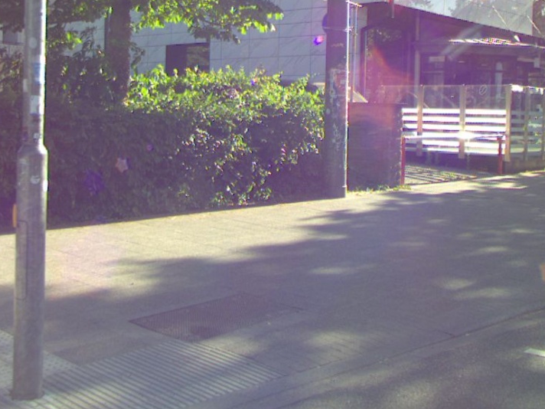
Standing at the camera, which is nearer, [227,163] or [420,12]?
[227,163]

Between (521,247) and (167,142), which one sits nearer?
(521,247)

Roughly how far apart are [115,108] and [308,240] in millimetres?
3162

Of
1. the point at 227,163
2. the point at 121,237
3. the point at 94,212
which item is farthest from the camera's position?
the point at 227,163

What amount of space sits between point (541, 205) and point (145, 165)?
6487 millimetres

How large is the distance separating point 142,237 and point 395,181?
759 cm

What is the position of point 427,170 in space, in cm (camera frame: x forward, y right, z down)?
(1786, 346, -77)

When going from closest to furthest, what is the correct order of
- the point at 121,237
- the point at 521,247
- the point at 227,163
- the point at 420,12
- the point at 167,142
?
the point at 121,237 < the point at 521,247 < the point at 167,142 < the point at 227,163 < the point at 420,12

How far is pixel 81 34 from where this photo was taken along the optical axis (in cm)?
1085

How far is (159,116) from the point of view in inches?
398

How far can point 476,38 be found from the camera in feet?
80.0

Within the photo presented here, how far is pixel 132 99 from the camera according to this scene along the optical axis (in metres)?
10.2

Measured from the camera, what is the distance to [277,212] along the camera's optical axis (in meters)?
10.5

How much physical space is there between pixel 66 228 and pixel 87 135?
4.48ft

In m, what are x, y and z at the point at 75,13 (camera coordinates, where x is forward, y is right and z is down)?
(12.11, -3.27, -3.04)

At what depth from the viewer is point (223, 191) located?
11473mm

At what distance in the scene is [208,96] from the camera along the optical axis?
12770mm

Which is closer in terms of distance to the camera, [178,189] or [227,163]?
[178,189]

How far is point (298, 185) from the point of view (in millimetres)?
13045

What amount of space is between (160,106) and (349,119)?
157 inches

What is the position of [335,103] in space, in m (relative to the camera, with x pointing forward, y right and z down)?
(12.85, 1.04, -1.62)

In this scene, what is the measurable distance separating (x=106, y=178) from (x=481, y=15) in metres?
19.0

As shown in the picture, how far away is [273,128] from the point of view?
12452 mm
